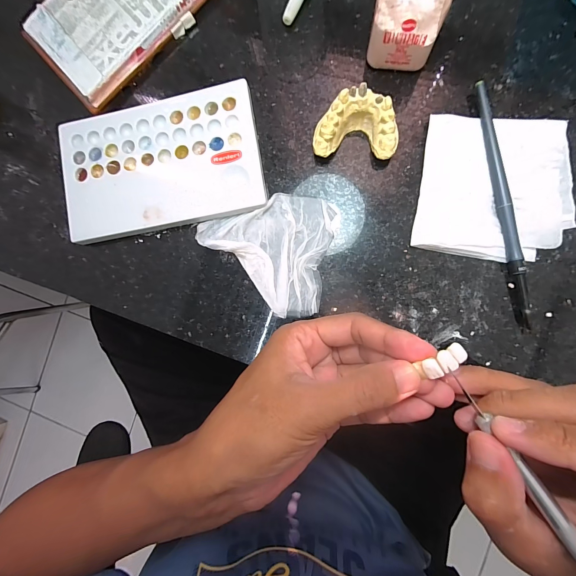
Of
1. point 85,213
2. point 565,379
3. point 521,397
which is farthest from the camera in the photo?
point 85,213

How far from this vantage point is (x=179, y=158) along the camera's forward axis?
8.48 inches

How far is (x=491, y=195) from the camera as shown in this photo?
7.74 inches

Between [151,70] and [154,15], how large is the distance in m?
0.035

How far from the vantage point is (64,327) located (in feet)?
3.533

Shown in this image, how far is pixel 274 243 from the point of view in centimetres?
21.6

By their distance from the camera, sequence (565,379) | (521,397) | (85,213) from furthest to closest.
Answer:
(85,213) > (565,379) > (521,397)

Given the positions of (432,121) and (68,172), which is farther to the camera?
(68,172)

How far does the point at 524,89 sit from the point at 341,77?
124 mm

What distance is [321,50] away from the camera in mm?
215

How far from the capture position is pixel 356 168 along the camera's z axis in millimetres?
210

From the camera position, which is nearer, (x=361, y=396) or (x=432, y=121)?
(x=361, y=396)

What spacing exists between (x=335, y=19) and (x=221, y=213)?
16.6cm

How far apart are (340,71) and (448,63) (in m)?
0.074

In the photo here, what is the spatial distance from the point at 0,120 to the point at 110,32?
122mm

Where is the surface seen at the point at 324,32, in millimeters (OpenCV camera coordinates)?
(27, -189, 215)

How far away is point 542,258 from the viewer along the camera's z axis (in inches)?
7.63

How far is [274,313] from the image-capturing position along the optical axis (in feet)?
0.699

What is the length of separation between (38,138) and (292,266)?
9.33 inches

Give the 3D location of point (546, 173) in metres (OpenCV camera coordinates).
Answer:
(0.169, -0.075, 0.190)

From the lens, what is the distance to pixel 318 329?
0.172 m

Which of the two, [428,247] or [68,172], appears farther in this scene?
[68,172]

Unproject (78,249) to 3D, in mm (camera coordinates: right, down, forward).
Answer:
(-168, -31, 233)
